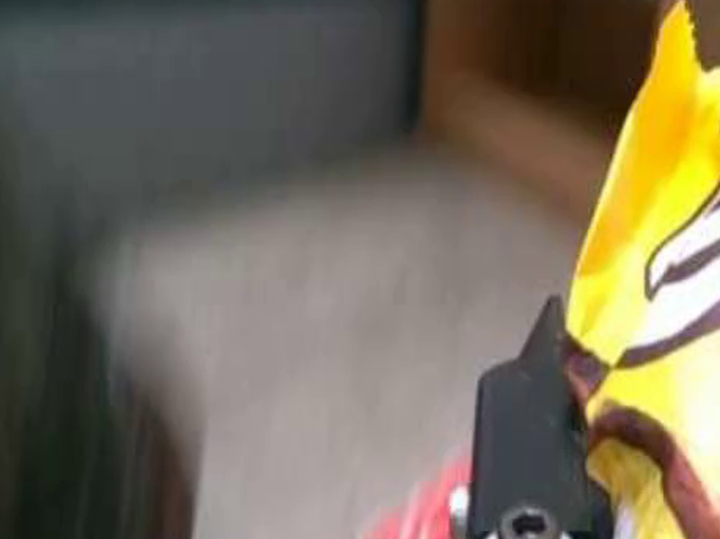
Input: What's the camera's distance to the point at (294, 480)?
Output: 43.3 centimeters
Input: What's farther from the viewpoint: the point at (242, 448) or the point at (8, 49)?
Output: the point at (8, 49)
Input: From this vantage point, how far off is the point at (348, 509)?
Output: 42.0 centimeters
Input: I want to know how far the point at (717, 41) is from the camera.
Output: 86.8 centimeters
